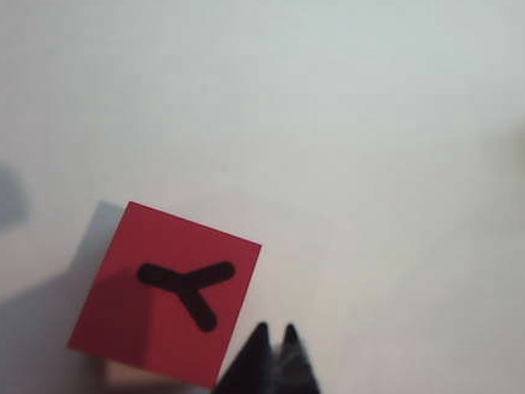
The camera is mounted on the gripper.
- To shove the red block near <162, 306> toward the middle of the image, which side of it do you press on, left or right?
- Left
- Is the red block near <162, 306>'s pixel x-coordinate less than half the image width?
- Yes
